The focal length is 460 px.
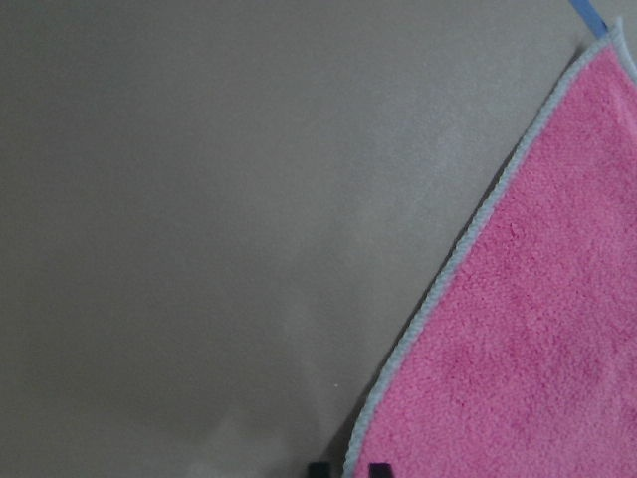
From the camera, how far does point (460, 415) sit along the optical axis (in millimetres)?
181

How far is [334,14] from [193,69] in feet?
0.187

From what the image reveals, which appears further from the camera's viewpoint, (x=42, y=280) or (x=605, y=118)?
(x=605, y=118)

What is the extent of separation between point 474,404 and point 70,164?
16.8cm

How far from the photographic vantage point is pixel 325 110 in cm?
16.6

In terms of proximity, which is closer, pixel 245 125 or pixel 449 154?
pixel 245 125

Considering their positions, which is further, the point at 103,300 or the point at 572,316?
the point at 572,316

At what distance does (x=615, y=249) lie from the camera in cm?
21.6

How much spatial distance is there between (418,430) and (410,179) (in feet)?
0.313

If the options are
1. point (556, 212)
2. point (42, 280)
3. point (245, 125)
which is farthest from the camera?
point (556, 212)

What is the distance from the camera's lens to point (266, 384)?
15.6cm

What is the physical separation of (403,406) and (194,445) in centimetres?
7.6

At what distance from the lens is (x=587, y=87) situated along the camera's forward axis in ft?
0.701

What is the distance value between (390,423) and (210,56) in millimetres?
144

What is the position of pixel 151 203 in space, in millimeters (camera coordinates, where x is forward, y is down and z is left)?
(144, -12, 52)

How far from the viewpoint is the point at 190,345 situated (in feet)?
0.483

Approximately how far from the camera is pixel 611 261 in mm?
214

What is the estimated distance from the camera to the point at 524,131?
20.0cm

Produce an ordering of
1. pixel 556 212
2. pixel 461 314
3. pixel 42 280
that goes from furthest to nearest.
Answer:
1. pixel 556 212
2. pixel 461 314
3. pixel 42 280

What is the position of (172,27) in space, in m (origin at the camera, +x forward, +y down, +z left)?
(0.148, -0.068, 0.047)

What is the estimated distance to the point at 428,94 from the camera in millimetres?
183

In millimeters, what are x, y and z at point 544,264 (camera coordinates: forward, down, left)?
(199, 10, -98)

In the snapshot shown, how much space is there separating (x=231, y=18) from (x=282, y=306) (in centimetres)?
9.9
